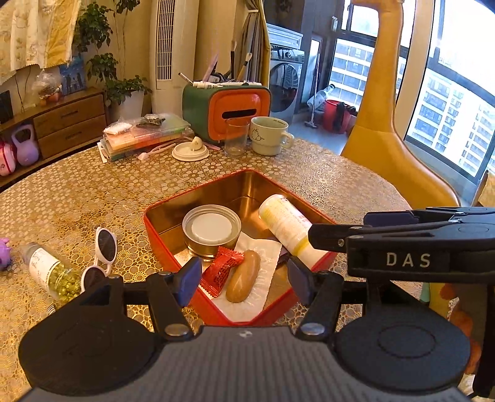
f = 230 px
Between the white lid at (210, 228) and the mug at (267, 131), the one lying at greater depth is the mug.
The pill bottle at (282, 218) lies at roughly 0.286 m from the camera.
The white lid at (210, 228) measures 0.053 m across.
